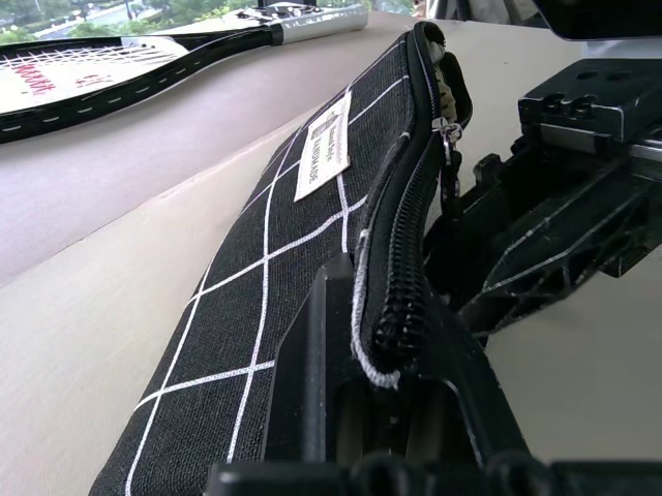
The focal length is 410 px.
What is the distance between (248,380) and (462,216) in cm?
7.5

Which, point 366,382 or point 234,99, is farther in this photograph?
point 234,99

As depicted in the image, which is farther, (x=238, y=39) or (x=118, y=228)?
(x=238, y=39)

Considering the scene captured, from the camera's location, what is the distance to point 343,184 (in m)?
0.125

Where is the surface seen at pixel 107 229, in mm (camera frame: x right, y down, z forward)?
(-104, -9, 188)

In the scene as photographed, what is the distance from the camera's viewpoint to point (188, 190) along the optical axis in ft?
0.703

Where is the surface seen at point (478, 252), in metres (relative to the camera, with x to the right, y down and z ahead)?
(0.042, 0.001, 0.115)

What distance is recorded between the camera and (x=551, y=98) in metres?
0.127

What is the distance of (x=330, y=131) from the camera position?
0.489ft

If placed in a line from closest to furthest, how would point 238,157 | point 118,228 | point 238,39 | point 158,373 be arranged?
point 158,373, point 118,228, point 238,157, point 238,39

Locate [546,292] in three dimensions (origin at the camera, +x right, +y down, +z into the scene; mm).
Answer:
(59, 12, 110)

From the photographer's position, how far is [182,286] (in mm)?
159

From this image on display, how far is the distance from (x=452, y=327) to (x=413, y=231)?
20 mm

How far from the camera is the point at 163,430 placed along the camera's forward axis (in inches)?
4.23

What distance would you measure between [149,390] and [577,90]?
0.527 feet

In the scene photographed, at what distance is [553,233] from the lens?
107 millimetres

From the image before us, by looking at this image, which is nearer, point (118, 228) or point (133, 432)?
point (133, 432)

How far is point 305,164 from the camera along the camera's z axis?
149 mm

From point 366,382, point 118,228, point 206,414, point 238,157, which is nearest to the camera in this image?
point 366,382

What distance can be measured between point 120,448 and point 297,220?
82 millimetres

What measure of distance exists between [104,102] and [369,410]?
0.313 meters

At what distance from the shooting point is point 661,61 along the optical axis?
0.122m

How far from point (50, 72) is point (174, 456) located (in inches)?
13.04
